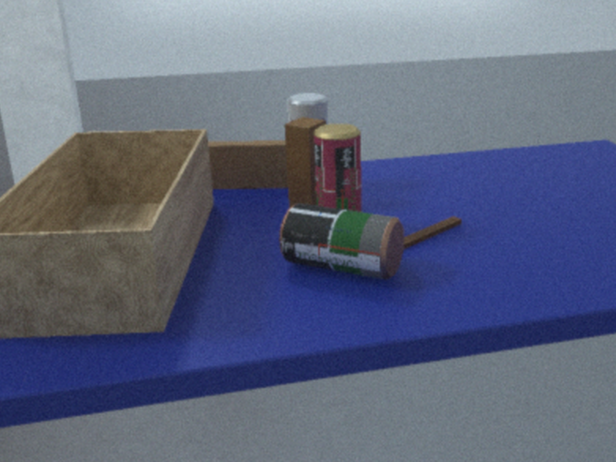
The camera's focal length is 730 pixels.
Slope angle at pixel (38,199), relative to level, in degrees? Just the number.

90

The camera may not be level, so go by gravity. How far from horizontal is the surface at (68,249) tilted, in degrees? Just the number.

90

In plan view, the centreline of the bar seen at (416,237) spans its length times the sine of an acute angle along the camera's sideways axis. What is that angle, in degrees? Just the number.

52

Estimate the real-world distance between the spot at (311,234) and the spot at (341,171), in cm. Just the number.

9.1

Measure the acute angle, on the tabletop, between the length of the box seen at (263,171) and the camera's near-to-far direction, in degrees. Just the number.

85

